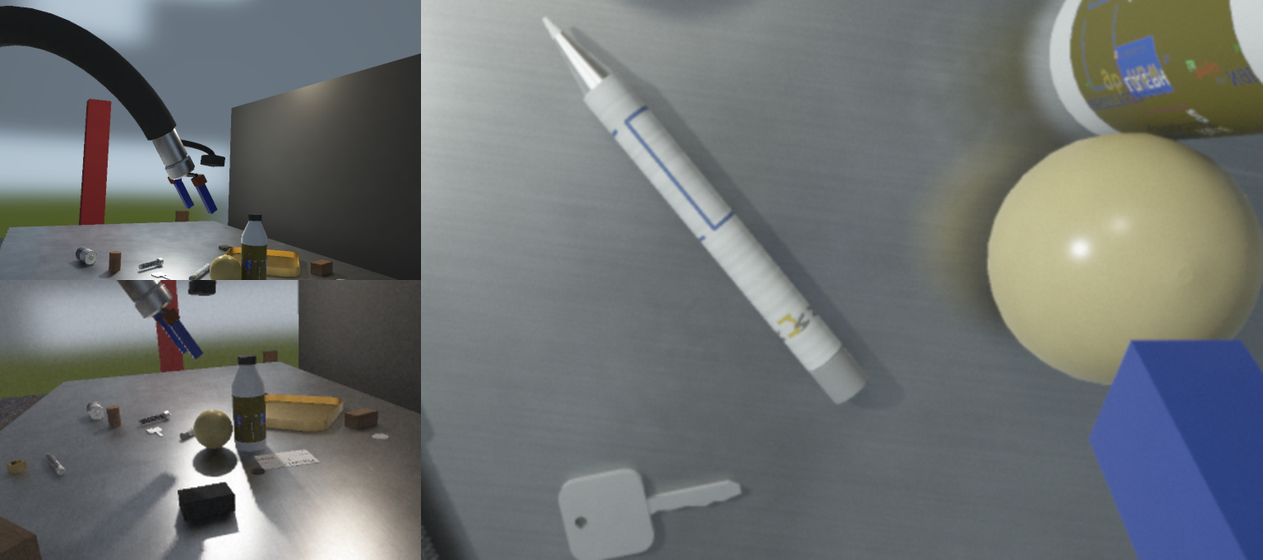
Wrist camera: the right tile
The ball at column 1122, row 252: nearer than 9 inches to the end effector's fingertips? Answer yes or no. yes
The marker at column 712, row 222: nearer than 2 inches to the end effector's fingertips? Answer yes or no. no
